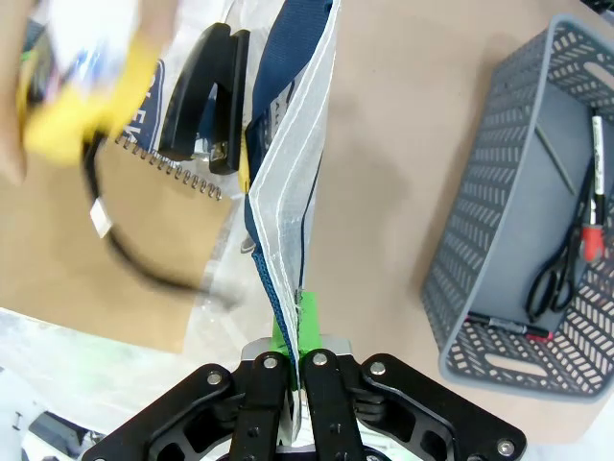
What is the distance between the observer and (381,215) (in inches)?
13.71

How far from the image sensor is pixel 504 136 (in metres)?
0.241

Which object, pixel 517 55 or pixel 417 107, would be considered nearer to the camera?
pixel 517 55

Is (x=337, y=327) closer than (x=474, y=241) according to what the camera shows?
No

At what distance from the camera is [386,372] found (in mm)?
96

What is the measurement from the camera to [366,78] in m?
0.322

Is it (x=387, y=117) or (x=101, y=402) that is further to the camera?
(x=101, y=402)

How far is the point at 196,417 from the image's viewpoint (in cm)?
8.6

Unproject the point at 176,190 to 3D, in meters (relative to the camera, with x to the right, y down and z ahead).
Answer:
(-0.120, -0.042, 0.298)

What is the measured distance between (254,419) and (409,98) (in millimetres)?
327

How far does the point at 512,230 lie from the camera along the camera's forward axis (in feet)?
1.120

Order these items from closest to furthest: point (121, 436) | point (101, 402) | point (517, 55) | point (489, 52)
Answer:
point (121, 436) < point (517, 55) < point (489, 52) < point (101, 402)

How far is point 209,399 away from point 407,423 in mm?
58

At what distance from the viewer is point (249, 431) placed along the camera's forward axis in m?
0.077

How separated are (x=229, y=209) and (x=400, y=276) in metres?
0.189

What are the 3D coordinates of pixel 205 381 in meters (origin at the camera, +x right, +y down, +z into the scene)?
(-0.030, 0.043, 0.094)

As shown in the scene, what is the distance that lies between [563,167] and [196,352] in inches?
18.61

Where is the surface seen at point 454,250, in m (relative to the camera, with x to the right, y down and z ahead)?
(0.132, 0.012, 0.293)

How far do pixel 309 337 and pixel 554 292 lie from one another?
36.8cm

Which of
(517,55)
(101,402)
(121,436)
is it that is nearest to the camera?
(121,436)

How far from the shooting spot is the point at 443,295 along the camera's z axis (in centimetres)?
28.1

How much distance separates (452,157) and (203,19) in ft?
0.935

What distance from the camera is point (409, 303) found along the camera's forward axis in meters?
0.365
